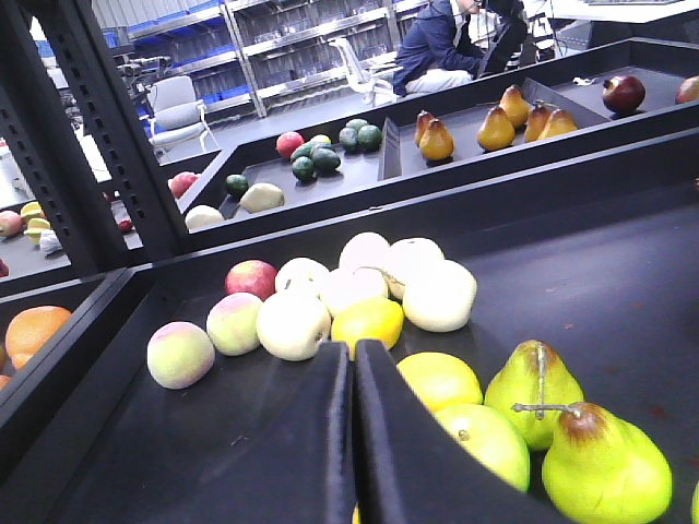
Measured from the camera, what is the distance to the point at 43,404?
0.603 metres

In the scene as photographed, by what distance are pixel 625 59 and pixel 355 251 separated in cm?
119.3

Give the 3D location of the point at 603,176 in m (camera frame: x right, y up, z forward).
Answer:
(0.372, 0.100, 0.789)

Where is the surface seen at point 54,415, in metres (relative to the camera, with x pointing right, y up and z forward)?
(-0.322, -0.188, 0.603)

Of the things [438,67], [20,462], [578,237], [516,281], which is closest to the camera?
[20,462]

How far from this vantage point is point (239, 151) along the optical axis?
1586mm

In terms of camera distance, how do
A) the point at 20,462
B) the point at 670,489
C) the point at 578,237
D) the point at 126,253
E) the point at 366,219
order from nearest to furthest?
the point at 670,489 → the point at 20,462 → the point at 578,237 → the point at 366,219 → the point at 126,253

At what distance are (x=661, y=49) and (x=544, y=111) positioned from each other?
21.44 inches

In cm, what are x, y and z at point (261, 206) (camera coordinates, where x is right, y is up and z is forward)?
(-17.1, 7.7, 109.2)

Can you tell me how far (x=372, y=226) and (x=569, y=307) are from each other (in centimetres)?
32.4

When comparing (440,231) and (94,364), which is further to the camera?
(440,231)

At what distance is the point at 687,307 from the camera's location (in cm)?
54.1

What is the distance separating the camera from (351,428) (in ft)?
0.361

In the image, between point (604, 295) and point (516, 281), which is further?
point (516, 281)

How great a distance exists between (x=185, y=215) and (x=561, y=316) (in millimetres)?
780

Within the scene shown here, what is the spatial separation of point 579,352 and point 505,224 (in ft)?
1.076

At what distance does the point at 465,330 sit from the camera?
0.604 meters

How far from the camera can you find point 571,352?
1.726 ft

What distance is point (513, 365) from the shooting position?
1.380ft

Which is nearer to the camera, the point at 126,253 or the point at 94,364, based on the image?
the point at 94,364

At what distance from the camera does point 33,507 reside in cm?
51.0

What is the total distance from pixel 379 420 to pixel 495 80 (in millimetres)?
1565

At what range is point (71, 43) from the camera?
2.480 ft
